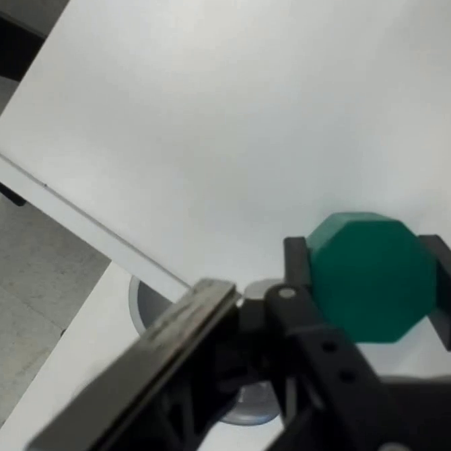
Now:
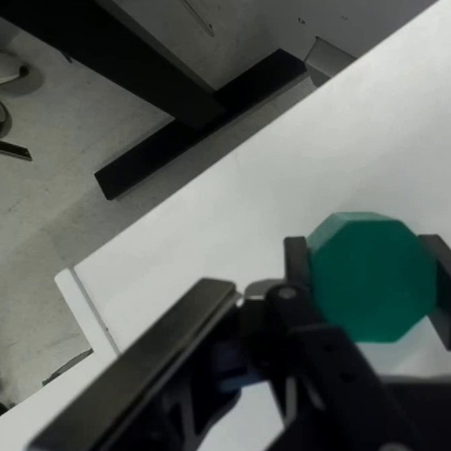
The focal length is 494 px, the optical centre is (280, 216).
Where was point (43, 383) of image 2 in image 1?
hidden
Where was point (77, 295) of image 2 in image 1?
[3, 165]
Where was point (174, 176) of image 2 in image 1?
hidden
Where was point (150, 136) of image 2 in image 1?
hidden
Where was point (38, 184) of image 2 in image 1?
out of view
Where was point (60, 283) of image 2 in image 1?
out of view
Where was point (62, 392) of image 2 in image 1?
[51, 383]
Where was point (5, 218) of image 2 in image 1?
out of view
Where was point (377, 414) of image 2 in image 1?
on the gripper
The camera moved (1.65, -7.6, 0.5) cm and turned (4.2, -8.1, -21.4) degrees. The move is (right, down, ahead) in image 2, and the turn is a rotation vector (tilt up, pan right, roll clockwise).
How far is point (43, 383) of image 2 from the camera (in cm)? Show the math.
Same point in image 1: hidden, so can't triangulate
Depth ≈ 112.6 cm
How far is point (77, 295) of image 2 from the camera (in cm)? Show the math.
Same point in image 1: (3, 165)
Lens distortion: small
Without the rotation = (3, 165) rotated by (-4.2, 8.1, 21.4) degrees = (117, 125)
Parallax in y = 125 - 295 = -170 px
Pixels from centre = 125 - 216 = -91 px
Depth = (focal length · move down - pixels from centre · move ahead) / parallax = (494 · (-7.6) - (-91) · 0.5) / (-170) = (-3754.4 - (-45.5)) / (-170) = -3708.9 / (-170) = 21.8 cm
